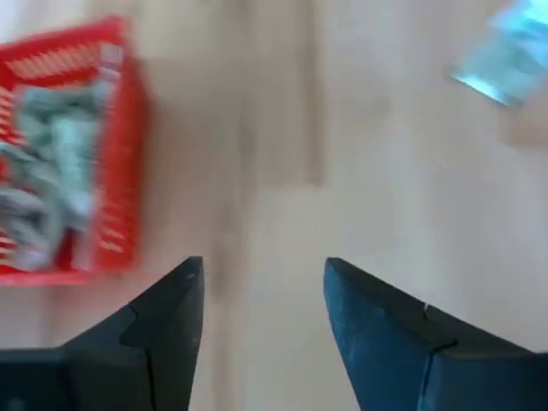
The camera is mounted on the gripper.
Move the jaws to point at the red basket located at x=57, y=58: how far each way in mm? left 122mm / up 66mm
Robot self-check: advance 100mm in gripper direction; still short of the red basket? yes
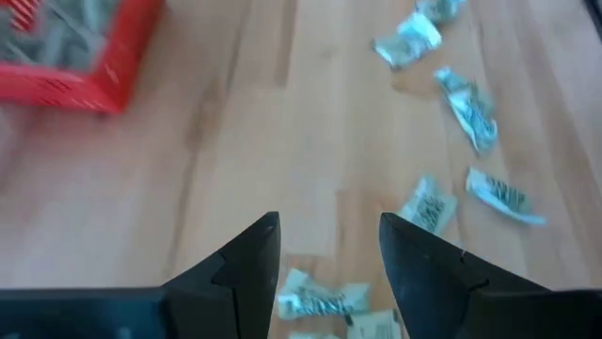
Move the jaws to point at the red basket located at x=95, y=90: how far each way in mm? left 132mm / up 40mm
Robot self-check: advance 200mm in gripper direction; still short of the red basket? no
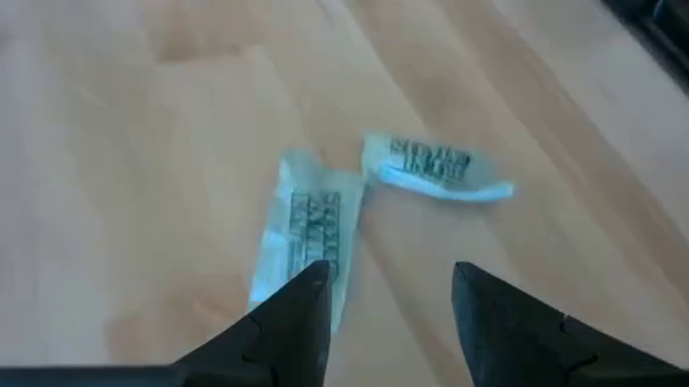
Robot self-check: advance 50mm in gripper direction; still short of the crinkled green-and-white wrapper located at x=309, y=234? no
